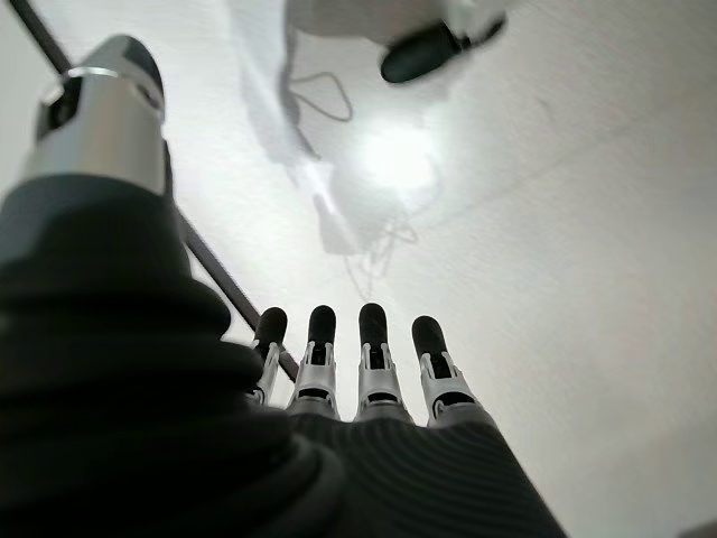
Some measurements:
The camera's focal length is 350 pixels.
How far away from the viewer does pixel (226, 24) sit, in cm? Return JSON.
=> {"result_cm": 56.2}
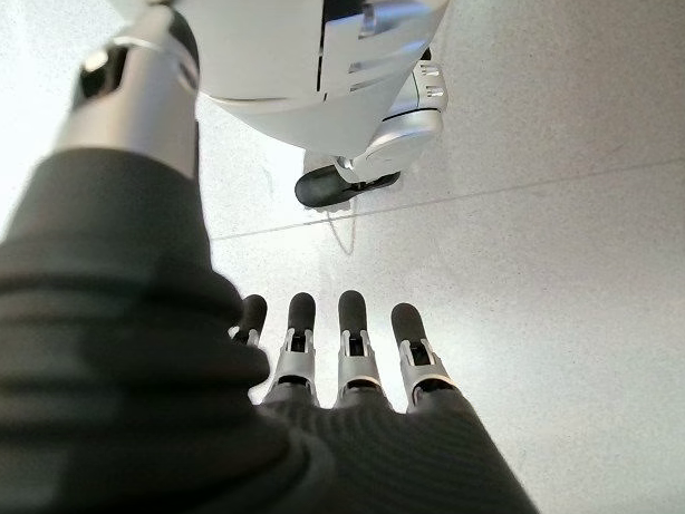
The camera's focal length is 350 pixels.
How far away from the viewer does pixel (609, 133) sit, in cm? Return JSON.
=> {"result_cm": 71.8}
